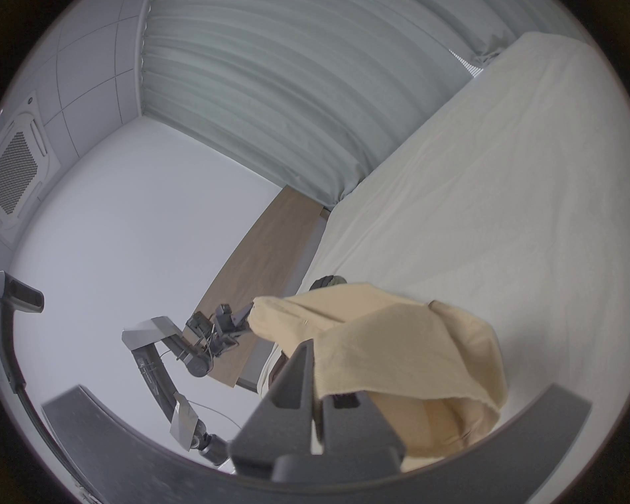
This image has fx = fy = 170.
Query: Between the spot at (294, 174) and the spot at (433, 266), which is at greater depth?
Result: the spot at (294, 174)
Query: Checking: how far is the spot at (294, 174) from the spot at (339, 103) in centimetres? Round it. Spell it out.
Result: sixty-seven centimetres
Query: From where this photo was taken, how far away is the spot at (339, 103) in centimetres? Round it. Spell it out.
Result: eighty-four centimetres
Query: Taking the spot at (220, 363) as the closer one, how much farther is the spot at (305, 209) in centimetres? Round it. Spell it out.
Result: sixty-six centimetres
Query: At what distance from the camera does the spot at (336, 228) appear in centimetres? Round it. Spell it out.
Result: one hundred eleven centimetres
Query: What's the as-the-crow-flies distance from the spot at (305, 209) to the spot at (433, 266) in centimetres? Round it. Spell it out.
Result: one hundred twenty-two centimetres
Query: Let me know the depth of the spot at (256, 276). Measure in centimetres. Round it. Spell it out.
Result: one hundred five centimetres
